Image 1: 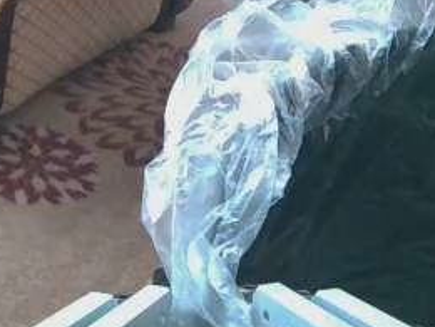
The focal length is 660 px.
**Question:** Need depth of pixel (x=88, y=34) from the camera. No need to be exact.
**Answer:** 122 cm.

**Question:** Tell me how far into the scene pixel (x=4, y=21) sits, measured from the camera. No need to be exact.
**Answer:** Depth: 90 cm.

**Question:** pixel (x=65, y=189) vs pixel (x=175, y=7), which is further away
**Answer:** Looks like pixel (x=175, y=7).

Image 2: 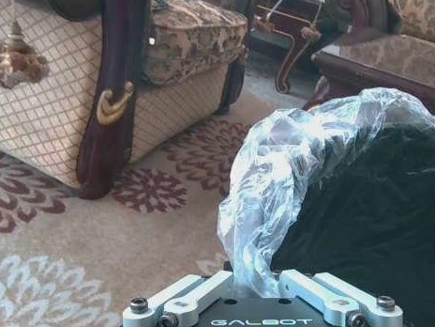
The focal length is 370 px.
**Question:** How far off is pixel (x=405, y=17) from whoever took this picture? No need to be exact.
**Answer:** Depth: 211 cm.

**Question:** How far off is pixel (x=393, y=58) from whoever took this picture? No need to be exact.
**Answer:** The camera is 82 cm from pixel (x=393, y=58).

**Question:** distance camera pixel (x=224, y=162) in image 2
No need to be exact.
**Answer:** The depth is 129 cm.

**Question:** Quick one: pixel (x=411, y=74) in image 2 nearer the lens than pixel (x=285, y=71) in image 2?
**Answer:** yes

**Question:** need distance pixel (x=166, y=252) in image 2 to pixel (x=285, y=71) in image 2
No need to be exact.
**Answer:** Close to 149 cm.

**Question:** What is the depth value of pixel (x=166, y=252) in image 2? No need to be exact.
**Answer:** It's about 87 cm away.

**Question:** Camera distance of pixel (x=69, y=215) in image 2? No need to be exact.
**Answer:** Depth: 90 cm.

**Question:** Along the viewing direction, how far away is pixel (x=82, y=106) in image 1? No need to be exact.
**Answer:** About 123 cm from the camera.

